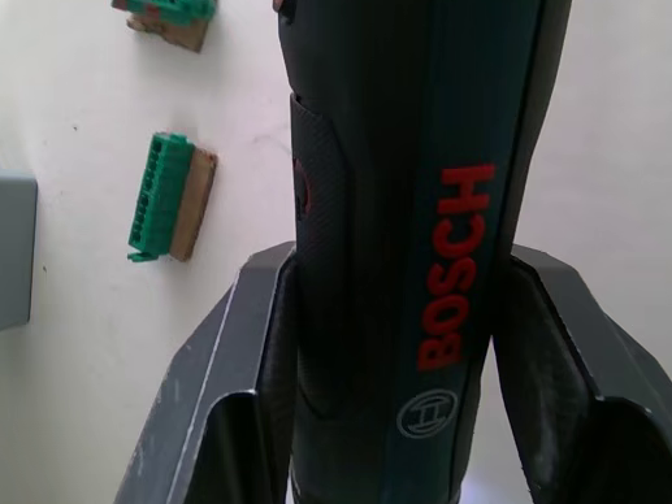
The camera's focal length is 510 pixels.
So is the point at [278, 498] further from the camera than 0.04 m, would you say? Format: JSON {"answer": true}
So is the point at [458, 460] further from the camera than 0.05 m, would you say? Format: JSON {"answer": true}
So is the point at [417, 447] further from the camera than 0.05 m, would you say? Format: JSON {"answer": true}
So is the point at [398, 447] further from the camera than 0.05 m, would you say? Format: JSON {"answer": true}
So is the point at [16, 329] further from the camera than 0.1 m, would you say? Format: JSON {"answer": true}
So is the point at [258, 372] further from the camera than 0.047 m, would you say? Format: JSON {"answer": true}
